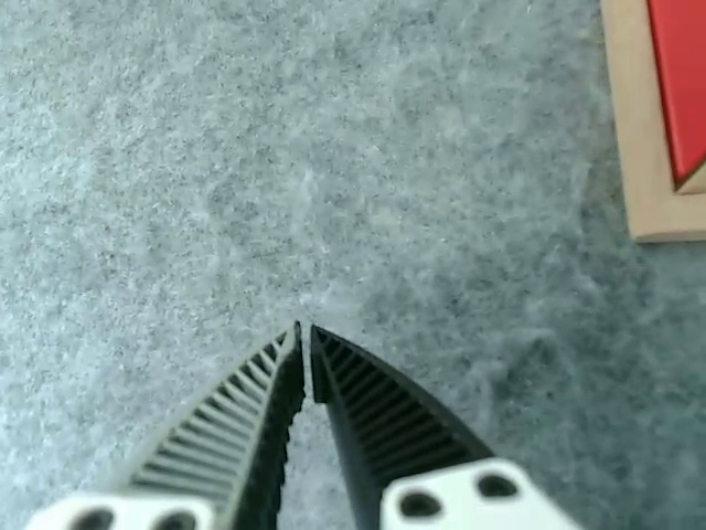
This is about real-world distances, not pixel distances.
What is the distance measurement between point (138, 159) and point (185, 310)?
5.7 cm

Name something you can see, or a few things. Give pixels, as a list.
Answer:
- red triangle [684, 77]

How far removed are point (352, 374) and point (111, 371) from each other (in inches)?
4.02

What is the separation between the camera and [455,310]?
0.148 metres

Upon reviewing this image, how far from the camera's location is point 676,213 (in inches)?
5.18

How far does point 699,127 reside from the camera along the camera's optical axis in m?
0.128

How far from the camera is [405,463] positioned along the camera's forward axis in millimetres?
84

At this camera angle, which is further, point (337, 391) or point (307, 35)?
point (307, 35)

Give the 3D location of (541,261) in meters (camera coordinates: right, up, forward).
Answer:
(0.057, 0.000, 0.144)

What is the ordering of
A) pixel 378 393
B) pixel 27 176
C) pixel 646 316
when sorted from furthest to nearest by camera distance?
pixel 27 176, pixel 646 316, pixel 378 393

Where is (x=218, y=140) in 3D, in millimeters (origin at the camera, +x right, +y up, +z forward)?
(-42, 41, 170)

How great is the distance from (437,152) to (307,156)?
0.137 ft

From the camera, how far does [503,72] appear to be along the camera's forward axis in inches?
6.01

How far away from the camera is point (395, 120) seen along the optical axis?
158mm

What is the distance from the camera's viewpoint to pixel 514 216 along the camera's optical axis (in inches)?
5.78

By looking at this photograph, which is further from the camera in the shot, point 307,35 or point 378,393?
point 307,35

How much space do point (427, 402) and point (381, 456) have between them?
1.5 cm

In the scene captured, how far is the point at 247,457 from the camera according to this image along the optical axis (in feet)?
0.276
